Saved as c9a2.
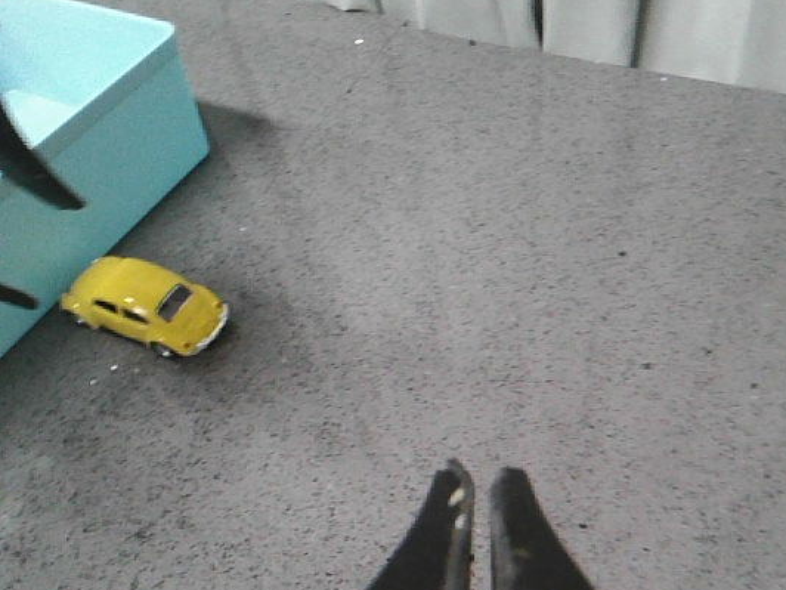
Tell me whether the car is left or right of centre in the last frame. Left.
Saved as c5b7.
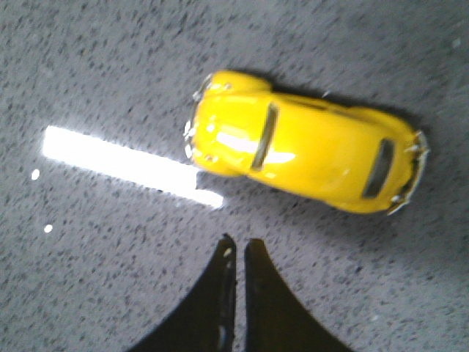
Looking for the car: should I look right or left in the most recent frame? Right.
